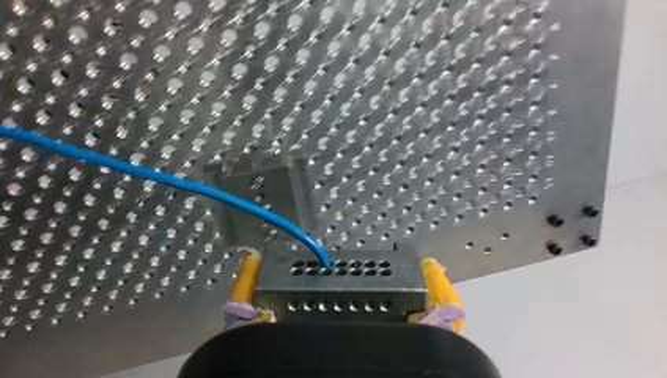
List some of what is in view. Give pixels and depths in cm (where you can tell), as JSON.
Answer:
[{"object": "holder", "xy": [271, 175], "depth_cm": 32.8}, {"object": "connector", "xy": [339, 287], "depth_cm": 11.8}, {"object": "blue cable", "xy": [158, 180]}]

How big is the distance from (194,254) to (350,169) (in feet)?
0.430

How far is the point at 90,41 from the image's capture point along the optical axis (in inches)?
10.57

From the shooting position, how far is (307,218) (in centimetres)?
34.9

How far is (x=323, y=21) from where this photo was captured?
283 millimetres

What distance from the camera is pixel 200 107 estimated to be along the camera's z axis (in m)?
0.297

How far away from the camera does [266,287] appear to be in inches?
4.71

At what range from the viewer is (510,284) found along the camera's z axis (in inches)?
20.71

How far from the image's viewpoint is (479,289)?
0.525 m

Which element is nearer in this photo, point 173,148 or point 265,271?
point 265,271

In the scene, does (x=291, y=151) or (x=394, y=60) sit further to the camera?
(x=291, y=151)

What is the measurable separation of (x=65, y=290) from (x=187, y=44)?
20.5 centimetres

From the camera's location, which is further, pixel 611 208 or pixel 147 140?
pixel 611 208

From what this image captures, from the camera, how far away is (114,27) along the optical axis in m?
0.267

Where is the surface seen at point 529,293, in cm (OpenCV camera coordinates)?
(21.8, 10.3, 53.4)

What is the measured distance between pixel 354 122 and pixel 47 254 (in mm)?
232

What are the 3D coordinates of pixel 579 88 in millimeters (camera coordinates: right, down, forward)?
(170, -79, 332)

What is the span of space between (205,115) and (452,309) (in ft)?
0.745
